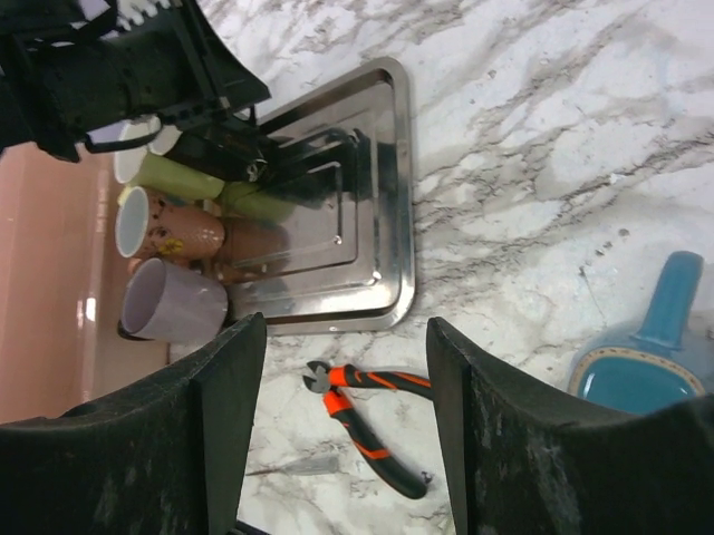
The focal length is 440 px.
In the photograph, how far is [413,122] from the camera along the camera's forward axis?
0.396 m

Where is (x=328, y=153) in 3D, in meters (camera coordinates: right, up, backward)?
(-0.033, 0.123, -0.457)

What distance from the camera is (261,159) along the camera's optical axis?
49.8 cm

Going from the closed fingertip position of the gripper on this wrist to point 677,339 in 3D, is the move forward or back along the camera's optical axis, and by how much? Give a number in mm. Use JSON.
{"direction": "forward", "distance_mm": 38}

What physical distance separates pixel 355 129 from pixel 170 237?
23.8 cm

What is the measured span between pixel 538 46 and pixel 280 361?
371 mm

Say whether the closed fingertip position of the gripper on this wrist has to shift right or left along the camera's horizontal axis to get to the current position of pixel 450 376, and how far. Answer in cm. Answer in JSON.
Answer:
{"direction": "right", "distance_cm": 2.8}

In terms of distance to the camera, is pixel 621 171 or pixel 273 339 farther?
pixel 273 339

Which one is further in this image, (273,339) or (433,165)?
(273,339)

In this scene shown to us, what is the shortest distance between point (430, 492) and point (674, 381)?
0.223m

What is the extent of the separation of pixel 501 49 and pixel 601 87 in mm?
90

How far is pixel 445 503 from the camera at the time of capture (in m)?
0.331

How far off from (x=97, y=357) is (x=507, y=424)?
54.9cm

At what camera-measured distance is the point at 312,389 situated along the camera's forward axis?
0.410 meters

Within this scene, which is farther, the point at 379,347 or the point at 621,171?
the point at 379,347

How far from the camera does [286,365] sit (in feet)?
1.493

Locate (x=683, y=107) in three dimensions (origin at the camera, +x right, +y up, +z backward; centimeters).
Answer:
(20.2, 10.2, -27.0)

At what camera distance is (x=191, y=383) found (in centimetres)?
9.0

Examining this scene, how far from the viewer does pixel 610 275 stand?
283mm

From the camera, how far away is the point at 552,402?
75 mm

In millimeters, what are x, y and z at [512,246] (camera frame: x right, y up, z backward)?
(113, 18, -325)

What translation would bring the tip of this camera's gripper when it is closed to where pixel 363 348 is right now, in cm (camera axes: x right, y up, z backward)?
(0.8, -5.1, -24.8)

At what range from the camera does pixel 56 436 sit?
0.163 ft

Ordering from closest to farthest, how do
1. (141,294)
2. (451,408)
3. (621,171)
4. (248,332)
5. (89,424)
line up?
(89,424)
(451,408)
(248,332)
(621,171)
(141,294)

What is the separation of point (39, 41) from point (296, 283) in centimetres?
28.1

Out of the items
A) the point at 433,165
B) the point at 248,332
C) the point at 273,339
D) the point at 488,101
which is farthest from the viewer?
the point at 273,339

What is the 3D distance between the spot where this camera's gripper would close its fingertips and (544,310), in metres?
0.206
